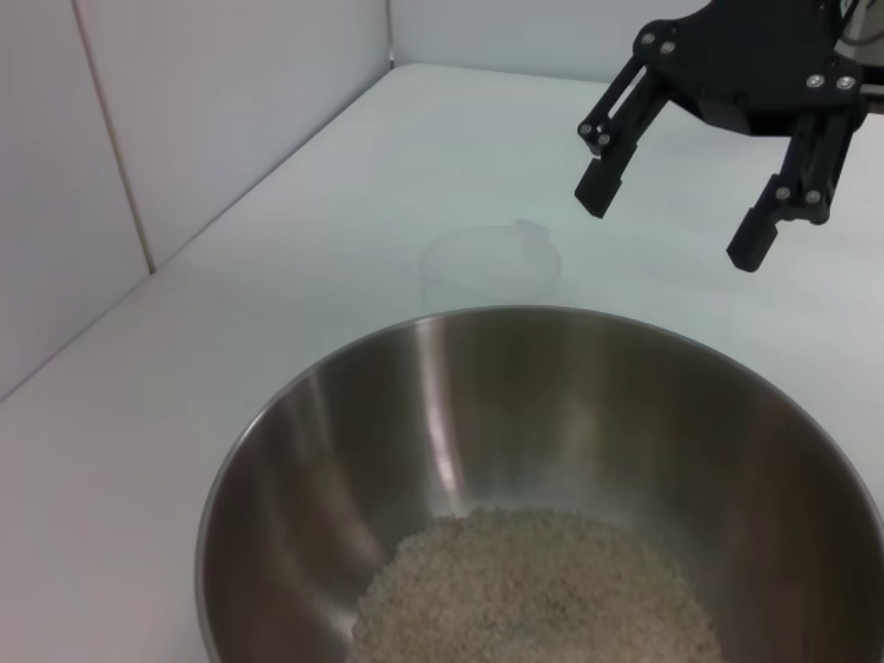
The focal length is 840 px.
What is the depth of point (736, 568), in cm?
34.1
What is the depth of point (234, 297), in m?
0.538
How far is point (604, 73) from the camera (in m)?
0.779
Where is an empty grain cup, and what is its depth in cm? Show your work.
Location: (491, 271)
Endpoints: (418, 270), (560, 260)
Size in the image = √((560 − 418)² + (270 − 260)²) = 142 px
True size ≈ 9.4 cm
Depth = focal length × true size / size in the image = 840 × 9.4 / 142 = 55.6 cm
